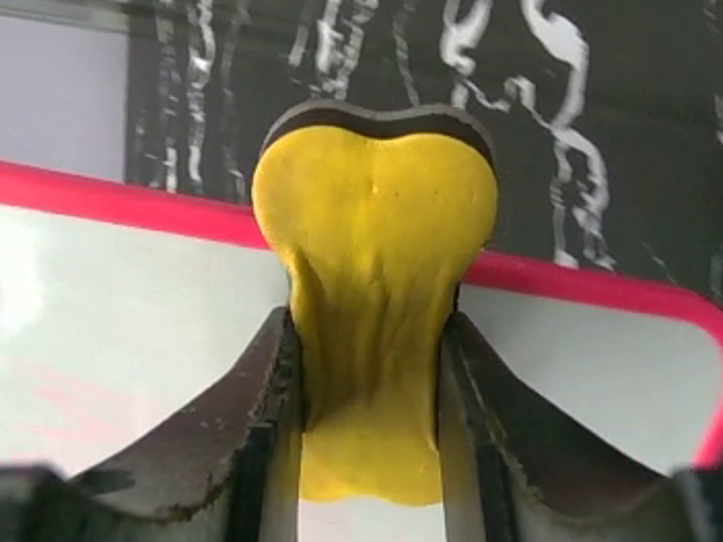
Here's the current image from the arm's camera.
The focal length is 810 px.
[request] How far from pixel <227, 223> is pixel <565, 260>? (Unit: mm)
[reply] Estimated: 137 mm.
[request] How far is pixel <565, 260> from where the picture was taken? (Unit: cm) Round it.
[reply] About 25 cm.
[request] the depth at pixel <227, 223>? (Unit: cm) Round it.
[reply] The depth is 14 cm.
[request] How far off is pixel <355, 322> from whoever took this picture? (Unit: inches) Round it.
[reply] Around 5 in.
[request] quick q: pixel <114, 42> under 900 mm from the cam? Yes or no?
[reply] Yes.
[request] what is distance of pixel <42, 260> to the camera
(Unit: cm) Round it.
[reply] Estimated at 14 cm.
